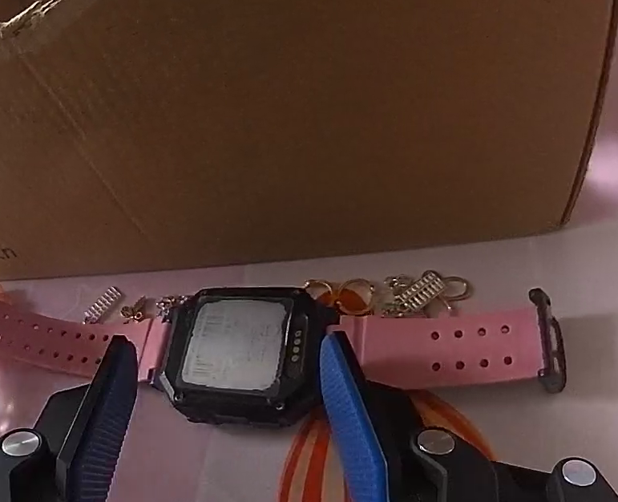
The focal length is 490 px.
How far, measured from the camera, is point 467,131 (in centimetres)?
11.0

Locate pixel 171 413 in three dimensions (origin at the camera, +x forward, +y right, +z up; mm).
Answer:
(141, -40, -50)

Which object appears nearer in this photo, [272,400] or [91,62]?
[91,62]

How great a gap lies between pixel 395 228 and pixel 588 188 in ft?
0.240

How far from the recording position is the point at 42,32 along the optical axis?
0.085 metres

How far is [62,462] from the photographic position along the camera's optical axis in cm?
7.0

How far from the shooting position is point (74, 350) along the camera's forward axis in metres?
0.154

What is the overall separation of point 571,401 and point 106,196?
143 mm

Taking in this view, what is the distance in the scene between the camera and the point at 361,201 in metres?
0.134

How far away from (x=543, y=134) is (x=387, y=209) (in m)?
0.048

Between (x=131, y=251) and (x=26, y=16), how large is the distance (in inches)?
3.65

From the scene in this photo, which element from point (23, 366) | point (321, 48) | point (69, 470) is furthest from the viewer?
point (23, 366)

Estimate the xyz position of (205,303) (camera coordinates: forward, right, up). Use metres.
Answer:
(0.144, -0.030, -0.016)

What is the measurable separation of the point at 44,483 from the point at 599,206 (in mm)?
169

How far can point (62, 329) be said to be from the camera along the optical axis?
0.157 m

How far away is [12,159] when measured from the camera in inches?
4.71

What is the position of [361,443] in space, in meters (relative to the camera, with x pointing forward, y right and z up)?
(0.086, 0.010, -0.035)

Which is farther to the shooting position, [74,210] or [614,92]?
[614,92]

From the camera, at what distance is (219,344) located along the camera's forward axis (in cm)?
13.5

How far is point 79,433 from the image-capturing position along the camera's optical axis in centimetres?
7.7

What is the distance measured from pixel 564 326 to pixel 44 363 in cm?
16.9

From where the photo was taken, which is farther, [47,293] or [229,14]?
[47,293]

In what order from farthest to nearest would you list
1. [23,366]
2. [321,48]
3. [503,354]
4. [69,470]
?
1. [23,366]
2. [503,354]
3. [321,48]
4. [69,470]
